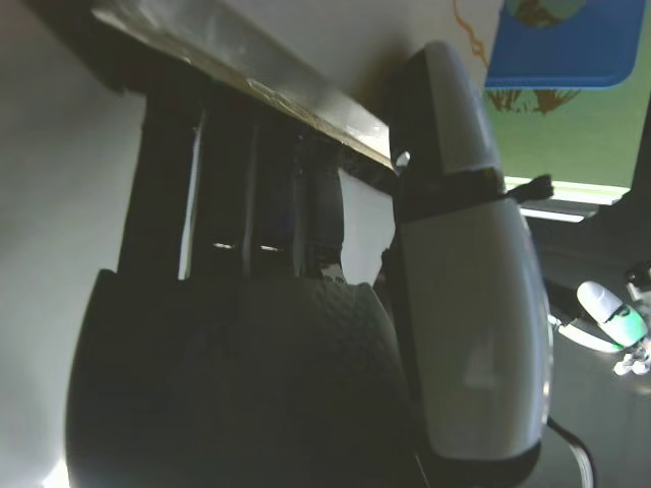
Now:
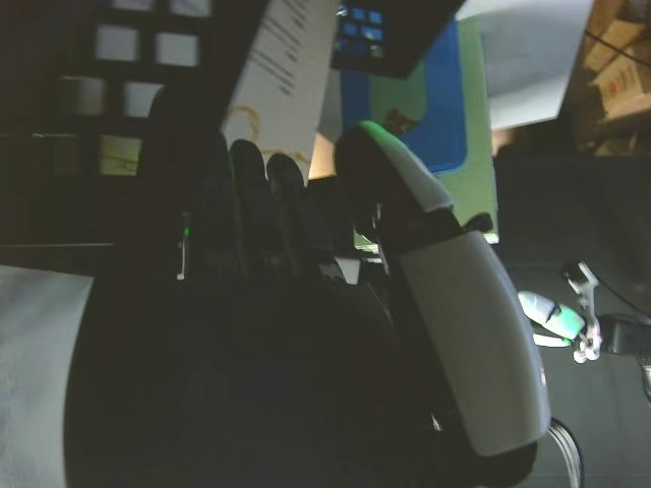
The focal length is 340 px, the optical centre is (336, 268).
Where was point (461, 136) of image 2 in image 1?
[630, 40]
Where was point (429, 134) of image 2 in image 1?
[586, 28]
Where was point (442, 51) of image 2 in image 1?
out of view
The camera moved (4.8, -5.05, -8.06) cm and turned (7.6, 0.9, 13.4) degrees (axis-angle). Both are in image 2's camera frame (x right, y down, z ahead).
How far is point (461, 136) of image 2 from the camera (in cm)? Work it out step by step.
Same point in image 1: (630, 40)
Lens distortion: too large to triangulate
Depth ≈ 35.9 cm
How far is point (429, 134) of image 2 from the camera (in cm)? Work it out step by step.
Same point in image 1: (586, 28)
Lens distortion: too large to triangulate
Depth ≈ 36.8 cm
